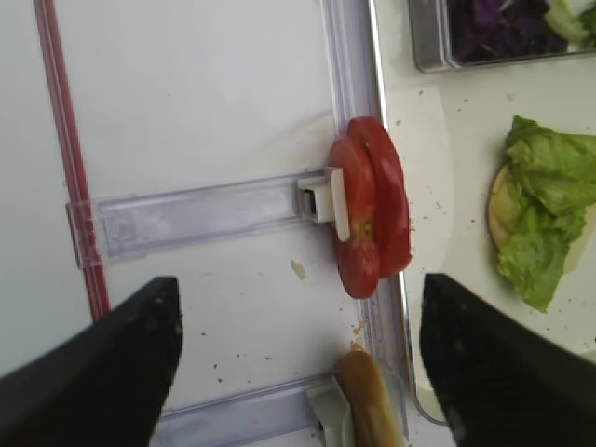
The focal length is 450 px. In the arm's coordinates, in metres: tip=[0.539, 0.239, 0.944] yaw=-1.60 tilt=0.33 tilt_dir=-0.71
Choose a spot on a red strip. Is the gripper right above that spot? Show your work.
Red strip: at (75, 176)
Going straight down, the gripper lands at: (240, 215)
Error right in the picture ≈ -0.094 m
Error up in the picture ≈ 0.026 m
Picture right, in the arm's axes = (cos(yaw), sin(yaw)) = (cos(-1.60), sin(-1.60)) = (-0.029, -1.000)
Picture up, in the arm's axes = (-sin(yaw), cos(yaw)) = (1.000, -0.029)
Move = error right × picture right + error up × picture up = -0.094 × (-0.029, -1.000) + 0.026 × (1.000, -0.029) = (0.029, 0.093) m
Goal = tip + move = (0.539, 0.239) + (0.029, 0.093) = (0.568, 0.332) m
Distance to move = √(0.029² + 0.093²) = 0.097 m
Lined up (within 0.02 m)? 0.097 ≥ 0.02, so no
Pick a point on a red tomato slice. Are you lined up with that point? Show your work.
Red tomato slice: at (367, 130)
Going straight down, the gripper lands at: (240, 215)
Error right in the picture ≈ 0.065 m
Error up in the picture ≈ 0.052 m
Picture right, in the arm's axes = (cos(yaw), sin(yaw)) = (cos(-1.60), sin(-1.60)) = (-0.029, -1.000)
Picture up, in the arm's axes = (-sin(yaw), cos(yaw)) = (1.000, -0.029)
Move = error right × picture right + error up × picture up = 0.065 × (-0.029, -1.000) + 0.052 × (1.000, -0.029) = (0.050, -0.067) m
Goal = tip + move = (0.539, 0.239) + (0.050, -0.067) = (0.589, 0.172) m
Distance to move = √(0.050² + (-0.067)²) = 0.084 m
Lined up (within 0.02 m)? 0.084 ≥ 0.02, so no
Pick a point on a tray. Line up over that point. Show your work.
Tray: at (448, 120)
Going straight down, the gripper lands at: (240, 215)
Error right in the picture ≈ 0.140 m
Error up in the picture ≈ 0.060 m
Picture right, in the arm's axes = (cos(yaw), sin(yaw)) = (cos(-1.60), sin(-1.60)) = (-0.029, -1.000)
Picture up, in the arm's axes = (-sin(yaw), cos(yaw)) = (1.000, -0.029)
Move = error right × picture right + error up × picture up = 0.140 × (-0.029, -1.000) + 0.060 × (1.000, -0.029) = (0.056, -0.142) m
Goal = tip + move = (0.539, 0.239) + (0.056, -0.142) = (0.595, 0.097) m
Distance to move = √(0.056² + (-0.142)²) = 0.153 m
Already lined up (within 0.02 m)? 0.153 ≥ 0.02, so no
